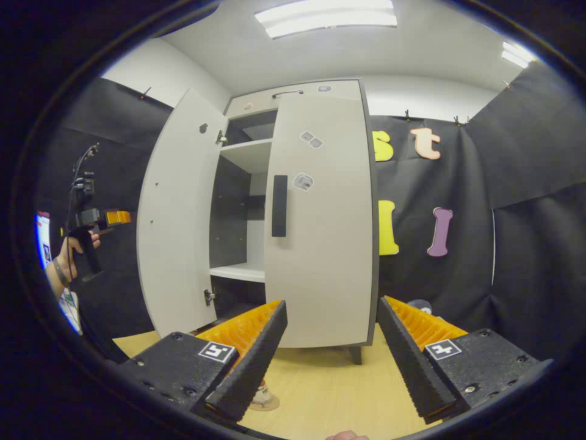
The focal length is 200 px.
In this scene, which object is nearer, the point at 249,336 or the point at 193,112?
the point at 249,336

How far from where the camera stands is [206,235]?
1.900ft

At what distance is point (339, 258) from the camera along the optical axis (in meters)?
0.438

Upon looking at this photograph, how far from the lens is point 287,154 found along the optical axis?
1.566 feet

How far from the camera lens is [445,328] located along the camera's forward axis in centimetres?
6.9

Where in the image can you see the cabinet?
[295, 98]

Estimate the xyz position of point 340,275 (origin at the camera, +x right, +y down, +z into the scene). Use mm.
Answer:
(108, 148, 432)

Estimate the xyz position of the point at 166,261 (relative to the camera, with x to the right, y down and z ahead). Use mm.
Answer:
(-325, 113, 412)

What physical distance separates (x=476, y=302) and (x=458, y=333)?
1.282 metres

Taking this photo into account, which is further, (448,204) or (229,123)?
(448,204)

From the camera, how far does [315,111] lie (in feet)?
1.601

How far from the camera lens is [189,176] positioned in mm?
485

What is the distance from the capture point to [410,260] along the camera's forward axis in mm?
868

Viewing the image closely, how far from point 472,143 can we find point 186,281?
5.386 ft

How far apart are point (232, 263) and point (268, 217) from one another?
388mm

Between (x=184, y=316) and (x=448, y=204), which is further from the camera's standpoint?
(x=448, y=204)

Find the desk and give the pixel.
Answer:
(326, 385)

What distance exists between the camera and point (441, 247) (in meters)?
0.817

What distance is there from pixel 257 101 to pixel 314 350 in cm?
101.5
